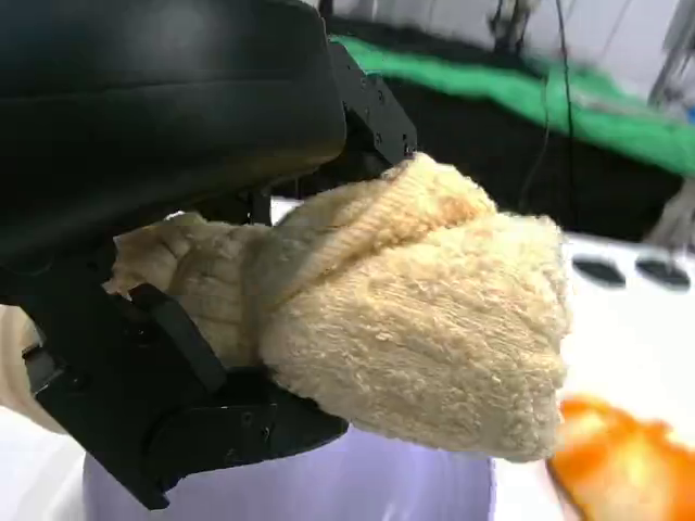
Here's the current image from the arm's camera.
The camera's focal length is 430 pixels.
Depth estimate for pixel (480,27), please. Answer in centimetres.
173.5 centimetres
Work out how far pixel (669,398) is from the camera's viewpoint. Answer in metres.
0.311 metres
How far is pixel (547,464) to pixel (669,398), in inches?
5.2 inches
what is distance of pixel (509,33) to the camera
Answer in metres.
1.112 metres
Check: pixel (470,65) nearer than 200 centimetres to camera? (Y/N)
Y
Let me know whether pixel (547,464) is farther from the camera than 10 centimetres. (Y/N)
Y
